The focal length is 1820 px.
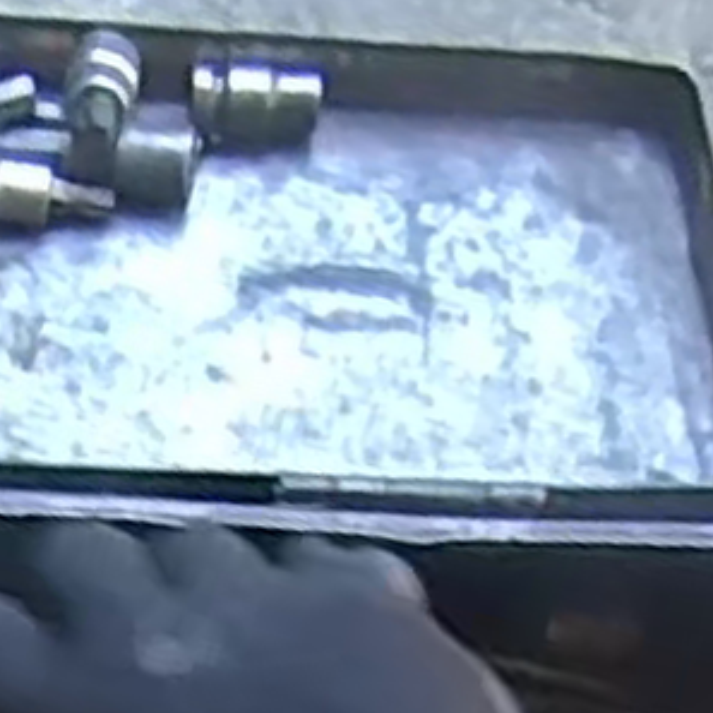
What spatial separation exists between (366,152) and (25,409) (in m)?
0.143

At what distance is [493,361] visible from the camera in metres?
0.517

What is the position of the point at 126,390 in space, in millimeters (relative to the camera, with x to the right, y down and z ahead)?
(-63, 9, 496)

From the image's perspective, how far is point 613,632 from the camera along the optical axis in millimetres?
516

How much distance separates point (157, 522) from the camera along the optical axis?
0.431m

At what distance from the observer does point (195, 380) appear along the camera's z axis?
50.1 cm

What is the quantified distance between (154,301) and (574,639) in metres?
0.153

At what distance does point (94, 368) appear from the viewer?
0.500 m

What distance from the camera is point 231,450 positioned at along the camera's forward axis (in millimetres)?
488

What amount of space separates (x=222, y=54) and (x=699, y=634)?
0.217m

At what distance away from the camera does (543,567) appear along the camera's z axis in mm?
525

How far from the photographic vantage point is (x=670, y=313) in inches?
21.07

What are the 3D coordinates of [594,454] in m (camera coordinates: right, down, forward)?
(0.064, 0.027, 0.501)

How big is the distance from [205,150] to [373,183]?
0.052 m

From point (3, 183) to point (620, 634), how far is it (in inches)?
8.47

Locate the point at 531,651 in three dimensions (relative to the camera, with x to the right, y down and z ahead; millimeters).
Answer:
(50, 84, 524)

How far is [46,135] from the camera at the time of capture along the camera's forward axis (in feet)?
1.727
